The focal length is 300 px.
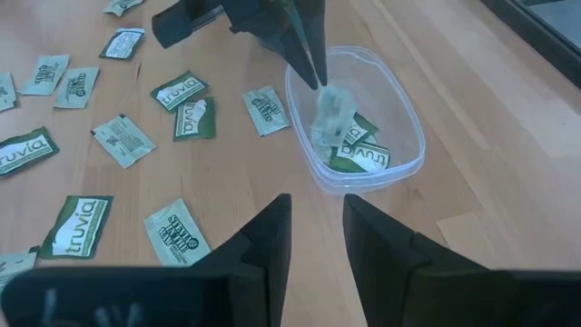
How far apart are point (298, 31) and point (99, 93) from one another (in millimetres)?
232

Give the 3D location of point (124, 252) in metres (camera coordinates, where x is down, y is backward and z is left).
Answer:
(0.067, -0.220, 0.125)

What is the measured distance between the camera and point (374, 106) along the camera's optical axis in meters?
0.300

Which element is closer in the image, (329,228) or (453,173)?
(329,228)

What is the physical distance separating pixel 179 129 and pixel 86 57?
16.9 cm

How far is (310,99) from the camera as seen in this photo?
30.5 cm

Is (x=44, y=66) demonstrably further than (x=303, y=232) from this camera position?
Yes

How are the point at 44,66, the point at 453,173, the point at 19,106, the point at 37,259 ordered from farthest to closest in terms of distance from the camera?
the point at 44,66, the point at 19,106, the point at 453,173, the point at 37,259

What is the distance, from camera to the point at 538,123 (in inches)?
11.86

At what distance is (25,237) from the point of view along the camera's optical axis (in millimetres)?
224

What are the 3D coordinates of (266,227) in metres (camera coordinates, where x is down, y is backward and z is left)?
(0.017, -0.076, 0.006)

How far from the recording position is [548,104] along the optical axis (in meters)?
0.317

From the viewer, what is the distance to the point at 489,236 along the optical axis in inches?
9.18

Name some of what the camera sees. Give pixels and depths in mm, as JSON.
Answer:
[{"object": "pale packet", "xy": [329, 111], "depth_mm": 286}]

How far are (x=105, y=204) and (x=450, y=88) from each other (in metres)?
0.363

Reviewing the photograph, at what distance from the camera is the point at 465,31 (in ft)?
1.280

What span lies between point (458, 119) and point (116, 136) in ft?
1.124

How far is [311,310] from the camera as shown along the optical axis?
201 mm
